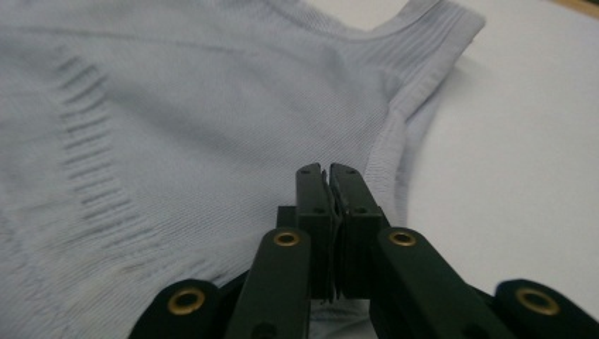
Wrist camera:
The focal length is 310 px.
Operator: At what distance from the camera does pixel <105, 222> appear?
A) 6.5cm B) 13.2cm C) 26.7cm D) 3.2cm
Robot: B
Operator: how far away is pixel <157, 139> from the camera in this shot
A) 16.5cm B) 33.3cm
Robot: A
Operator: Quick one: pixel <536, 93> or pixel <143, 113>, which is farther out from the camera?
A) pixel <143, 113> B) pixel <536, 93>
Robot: B
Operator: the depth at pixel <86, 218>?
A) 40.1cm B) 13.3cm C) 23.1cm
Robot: B
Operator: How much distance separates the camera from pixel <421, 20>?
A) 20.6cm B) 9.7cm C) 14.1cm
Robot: A
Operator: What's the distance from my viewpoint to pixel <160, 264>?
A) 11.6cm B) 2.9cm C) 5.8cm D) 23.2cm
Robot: A
